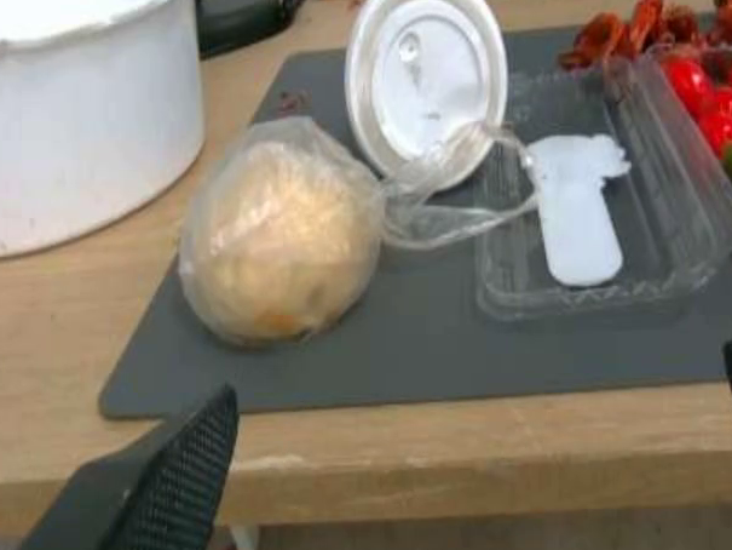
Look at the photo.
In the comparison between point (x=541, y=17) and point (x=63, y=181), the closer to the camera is point (x=63, y=181).
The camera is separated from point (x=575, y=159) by thirteen inches.
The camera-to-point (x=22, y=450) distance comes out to ten inches.
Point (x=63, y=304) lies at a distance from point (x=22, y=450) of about three inches.
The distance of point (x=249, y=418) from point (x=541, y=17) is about eighteen inches.
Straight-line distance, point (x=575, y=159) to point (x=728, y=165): three inches.
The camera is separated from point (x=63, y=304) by thirteen inches.
